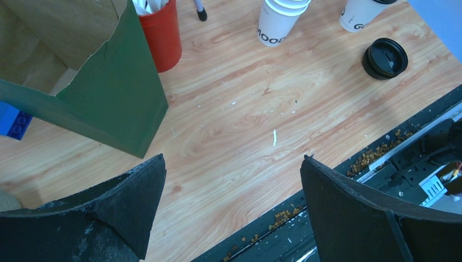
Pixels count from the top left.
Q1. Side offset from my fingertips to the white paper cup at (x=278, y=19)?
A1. The left/right displacement of the white paper cup at (x=278, y=19) relative to the tool tip is 8.1 cm to the right.

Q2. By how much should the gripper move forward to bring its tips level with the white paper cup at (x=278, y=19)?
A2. The axial distance from the jaws to the white paper cup at (x=278, y=19) is 36.4 cm.

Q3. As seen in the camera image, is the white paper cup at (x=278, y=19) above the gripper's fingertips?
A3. Yes.

